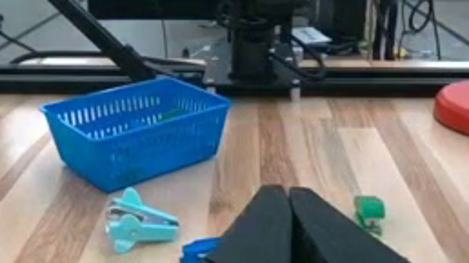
Q: Which vertical edge of the picture, right or left, is nearest to the blue basket at pixel [135, 131]?
A: Left
Q: Measured horizontally, which side edge of the photo is a shorter distance from the teal staple remover: right or left?
A: Left
